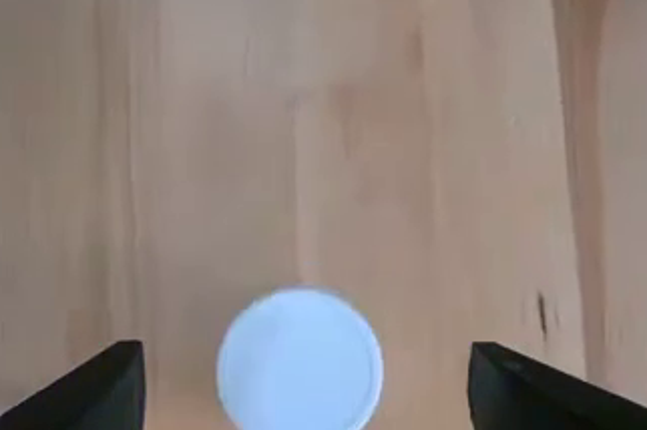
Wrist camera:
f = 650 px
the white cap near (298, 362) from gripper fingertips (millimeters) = 27
